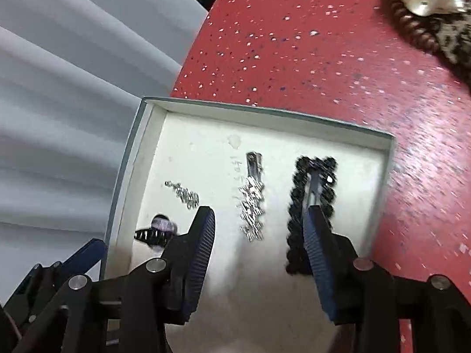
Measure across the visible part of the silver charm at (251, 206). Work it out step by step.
Real span ≈ 6.5 cm
Opposite edges: (251, 241), (252, 151)
Span in the image = √((252 - 251)² + (241 - 151)²) = 90 px
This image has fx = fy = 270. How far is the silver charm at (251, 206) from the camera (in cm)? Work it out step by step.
Depth = focal length · real span / span in the image = 270 · 6.5 / 90 = 19.5 cm
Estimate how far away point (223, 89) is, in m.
0.231
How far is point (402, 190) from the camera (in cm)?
15.1
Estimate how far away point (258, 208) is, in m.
0.186
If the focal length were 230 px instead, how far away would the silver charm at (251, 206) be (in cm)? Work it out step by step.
Depth = focal length · real span / span in the image = 230 · 6.5 / 90 = 16.6 cm
